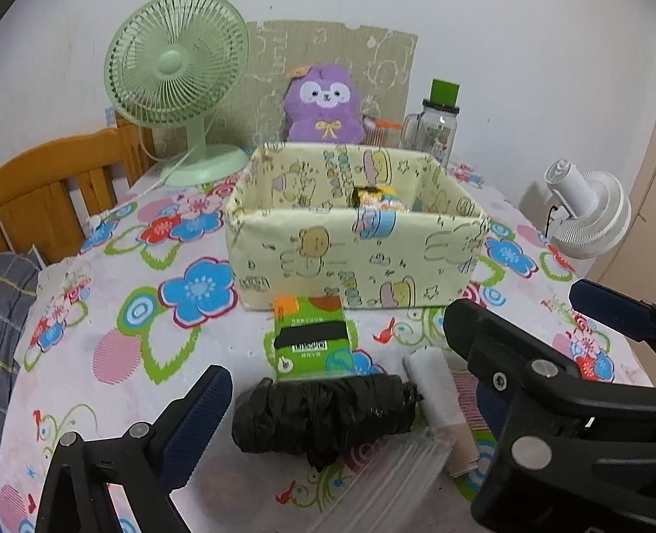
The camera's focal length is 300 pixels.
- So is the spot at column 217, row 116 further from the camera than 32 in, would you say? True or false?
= false
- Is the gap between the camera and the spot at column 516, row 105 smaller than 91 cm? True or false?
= true
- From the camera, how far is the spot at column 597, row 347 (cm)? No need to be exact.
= 21
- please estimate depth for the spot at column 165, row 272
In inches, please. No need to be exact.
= 11
